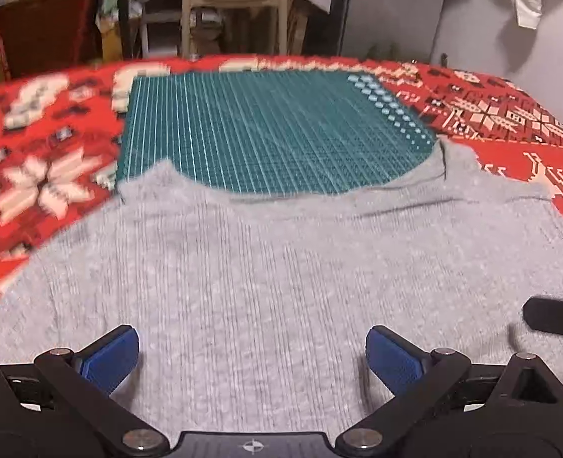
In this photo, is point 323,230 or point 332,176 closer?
point 323,230

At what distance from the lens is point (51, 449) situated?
4.8 centimetres

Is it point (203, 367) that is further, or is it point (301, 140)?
point (301, 140)

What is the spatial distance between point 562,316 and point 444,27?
1.926 metres

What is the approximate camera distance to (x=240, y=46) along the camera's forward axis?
1.559 metres

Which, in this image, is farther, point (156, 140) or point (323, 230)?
point (156, 140)

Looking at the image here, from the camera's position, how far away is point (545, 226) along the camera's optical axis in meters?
0.261

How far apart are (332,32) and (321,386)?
5.559 feet

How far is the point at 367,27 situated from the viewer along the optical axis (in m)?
1.492

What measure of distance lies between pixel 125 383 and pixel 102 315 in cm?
4.0

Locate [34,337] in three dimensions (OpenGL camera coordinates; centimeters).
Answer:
(-12.7, -5.5, -15.7)

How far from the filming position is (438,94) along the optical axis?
17.52 inches

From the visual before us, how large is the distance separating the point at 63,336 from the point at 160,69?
36.1 centimetres

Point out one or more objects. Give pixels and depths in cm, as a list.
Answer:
- grey knit garment (254, 274): 20.1 cm
- green cutting mat (269, 134): 31.8 cm
- blanket (555, 174): 34.9 cm

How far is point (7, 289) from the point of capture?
174 millimetres

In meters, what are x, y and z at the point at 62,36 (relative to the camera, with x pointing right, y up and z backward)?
(-0.953, 0.873, -1.293)

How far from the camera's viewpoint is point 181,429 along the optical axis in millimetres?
139

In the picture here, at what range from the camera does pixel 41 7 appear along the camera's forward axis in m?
1.170
